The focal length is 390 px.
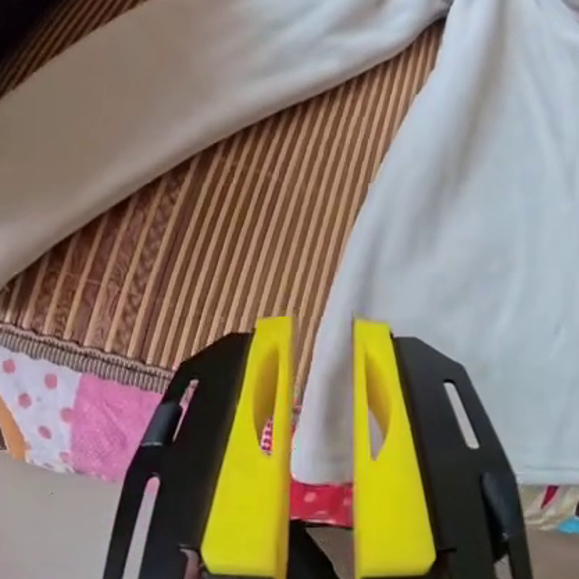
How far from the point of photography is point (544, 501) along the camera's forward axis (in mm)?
280

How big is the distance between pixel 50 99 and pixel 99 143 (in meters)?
0.05

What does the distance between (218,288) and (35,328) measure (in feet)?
0.38

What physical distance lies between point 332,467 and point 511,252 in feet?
0.72

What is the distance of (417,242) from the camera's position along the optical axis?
261 mm

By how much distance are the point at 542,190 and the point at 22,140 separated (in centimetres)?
40.7

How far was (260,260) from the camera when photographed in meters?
0.24

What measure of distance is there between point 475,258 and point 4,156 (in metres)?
0.33

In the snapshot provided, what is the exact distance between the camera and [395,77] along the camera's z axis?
0.29 m

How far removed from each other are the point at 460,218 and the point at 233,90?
0.19 metres

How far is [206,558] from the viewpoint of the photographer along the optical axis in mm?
59

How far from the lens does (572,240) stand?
307mm

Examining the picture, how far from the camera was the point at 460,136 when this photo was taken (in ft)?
0.95

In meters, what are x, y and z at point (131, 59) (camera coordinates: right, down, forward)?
(-0.109, -0.157, 0.231)

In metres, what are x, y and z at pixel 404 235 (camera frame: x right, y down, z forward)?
(0.078, -0.038, 0.259)

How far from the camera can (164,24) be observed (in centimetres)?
24.1

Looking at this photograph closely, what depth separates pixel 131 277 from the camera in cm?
22.7

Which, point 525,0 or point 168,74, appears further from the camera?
point 525,0

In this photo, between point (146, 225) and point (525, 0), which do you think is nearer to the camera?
point (146, 225)

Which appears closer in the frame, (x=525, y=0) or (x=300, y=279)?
(x=300, y=279)

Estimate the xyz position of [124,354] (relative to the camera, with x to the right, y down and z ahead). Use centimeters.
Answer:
(-9.9, 3.7, 22.0)
